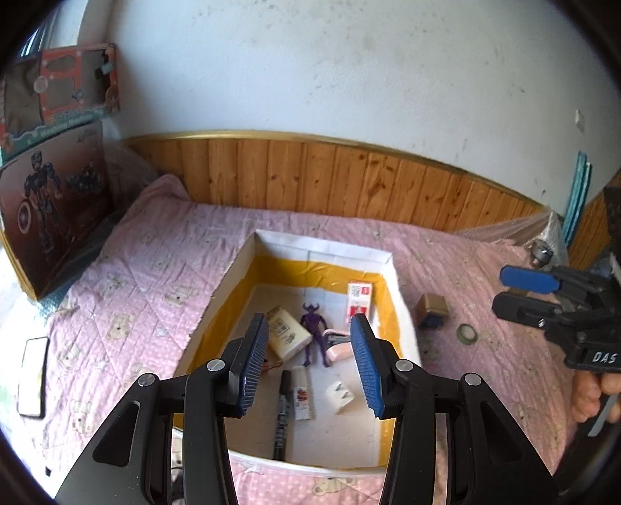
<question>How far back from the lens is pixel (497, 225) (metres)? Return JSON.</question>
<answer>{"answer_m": 0.686}</answer>
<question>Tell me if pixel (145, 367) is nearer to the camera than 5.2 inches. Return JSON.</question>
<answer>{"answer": false}</answer>
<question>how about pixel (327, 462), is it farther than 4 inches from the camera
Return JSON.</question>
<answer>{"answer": true}</answer>
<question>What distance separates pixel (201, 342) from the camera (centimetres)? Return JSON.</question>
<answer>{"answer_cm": 22.1}</answer>
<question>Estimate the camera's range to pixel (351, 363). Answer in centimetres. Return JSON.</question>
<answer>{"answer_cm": 32.6}</answer>
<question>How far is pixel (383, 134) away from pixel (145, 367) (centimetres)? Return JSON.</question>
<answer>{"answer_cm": 73.3}</answer>
